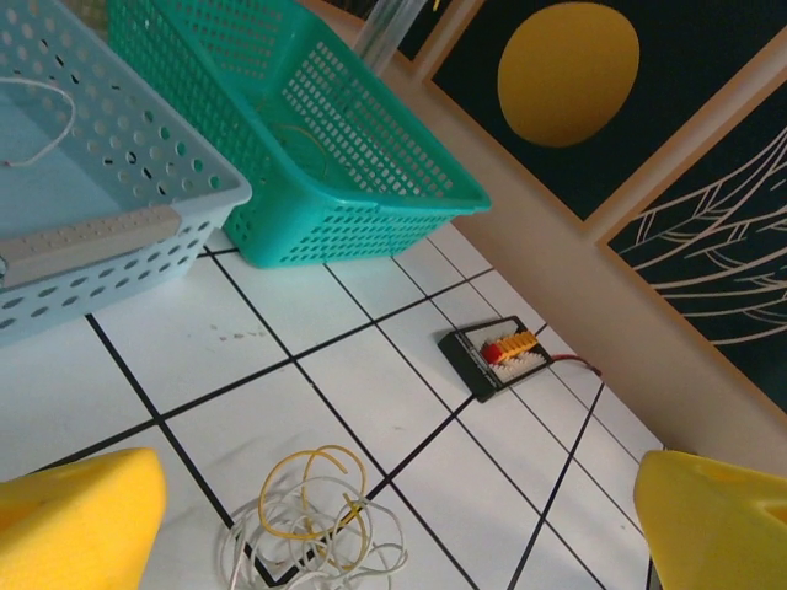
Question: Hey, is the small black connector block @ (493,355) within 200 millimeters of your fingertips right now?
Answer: no

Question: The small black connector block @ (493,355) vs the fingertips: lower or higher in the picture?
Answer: higher

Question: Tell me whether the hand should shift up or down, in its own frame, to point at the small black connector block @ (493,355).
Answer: down

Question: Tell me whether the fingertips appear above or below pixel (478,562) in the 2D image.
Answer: above

